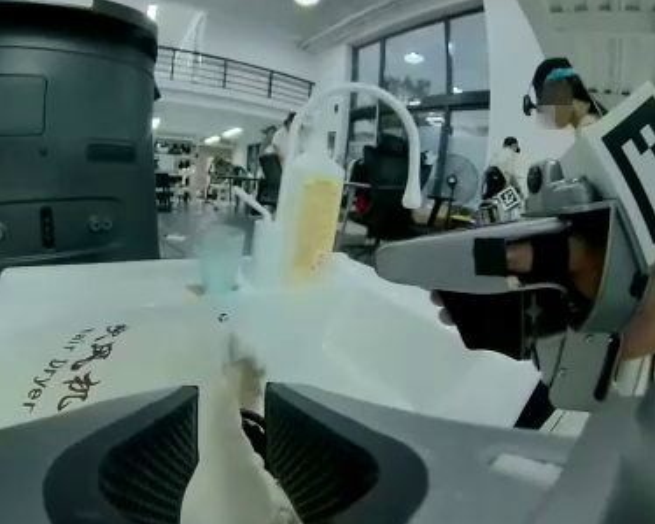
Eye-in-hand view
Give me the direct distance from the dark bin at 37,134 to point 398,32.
678.3cm
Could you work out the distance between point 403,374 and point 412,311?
11.5cm
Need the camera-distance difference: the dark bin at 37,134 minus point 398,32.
-450.7cm
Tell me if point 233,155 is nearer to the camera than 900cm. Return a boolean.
True
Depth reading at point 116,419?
5.9cm
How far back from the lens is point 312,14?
473.5cm
